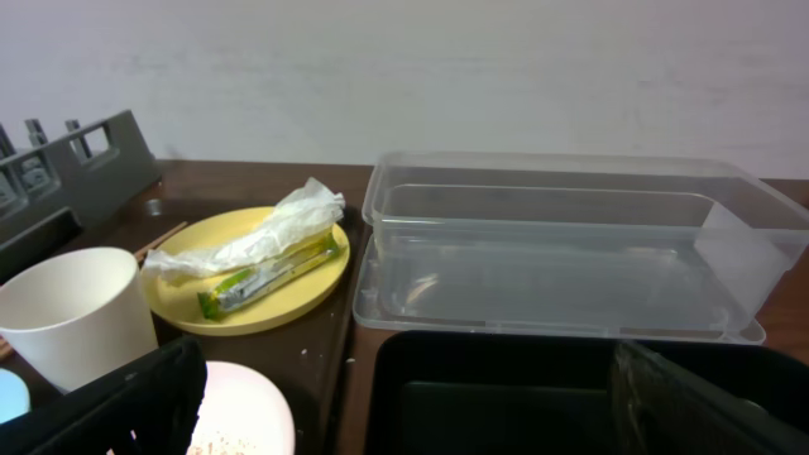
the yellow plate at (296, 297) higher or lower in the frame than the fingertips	higher
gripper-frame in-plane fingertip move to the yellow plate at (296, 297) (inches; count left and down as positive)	[3.6, 5.3]
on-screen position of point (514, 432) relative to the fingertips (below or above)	below
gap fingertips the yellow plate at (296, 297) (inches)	11.0
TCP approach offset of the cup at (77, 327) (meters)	0.108
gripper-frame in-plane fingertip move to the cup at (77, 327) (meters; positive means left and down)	[0.180, 0.074]
